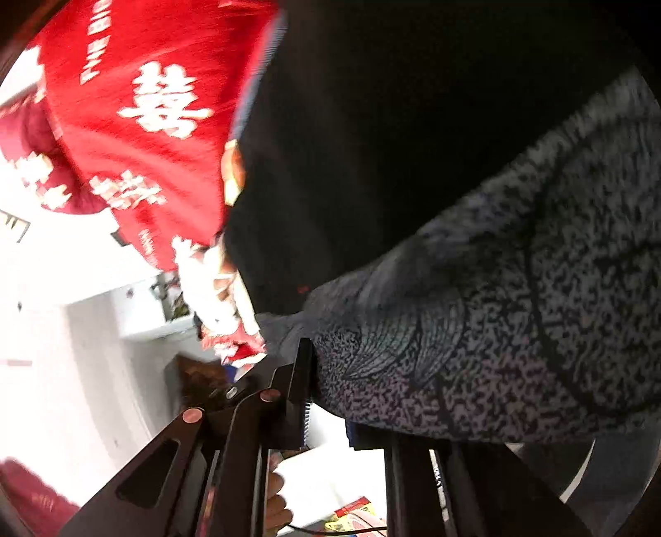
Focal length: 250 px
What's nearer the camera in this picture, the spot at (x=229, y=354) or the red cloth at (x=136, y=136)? Should be the red cloth at (x=136, y=136).
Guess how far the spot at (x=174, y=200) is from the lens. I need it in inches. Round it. About 26 inches.
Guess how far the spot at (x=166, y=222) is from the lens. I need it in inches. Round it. Its depth is about 33 inches.
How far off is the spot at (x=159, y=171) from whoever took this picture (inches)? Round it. The spot at (x=159, y=171) sits about 21 inches away.
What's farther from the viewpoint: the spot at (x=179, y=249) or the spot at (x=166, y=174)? The farther one is the spot at (x=179, y=249).
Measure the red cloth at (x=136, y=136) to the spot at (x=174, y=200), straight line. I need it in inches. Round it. The distance is about 12 inches.
